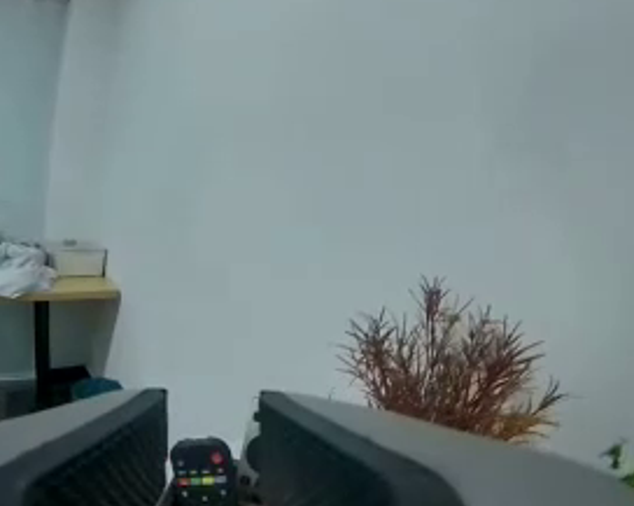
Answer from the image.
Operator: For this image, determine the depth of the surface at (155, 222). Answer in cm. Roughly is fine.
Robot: Looks like 106 cm.
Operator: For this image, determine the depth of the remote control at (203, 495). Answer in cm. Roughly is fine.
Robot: Looks like 23 cm.
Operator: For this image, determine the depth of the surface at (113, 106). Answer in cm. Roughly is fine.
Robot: Looks like 147 cm.
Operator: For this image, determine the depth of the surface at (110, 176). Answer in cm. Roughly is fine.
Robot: Looks like 141 cm.
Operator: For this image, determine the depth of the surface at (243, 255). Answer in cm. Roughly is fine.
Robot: Looks like 75 cm.
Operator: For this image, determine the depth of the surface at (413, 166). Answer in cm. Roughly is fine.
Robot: Looks like 50 cm.
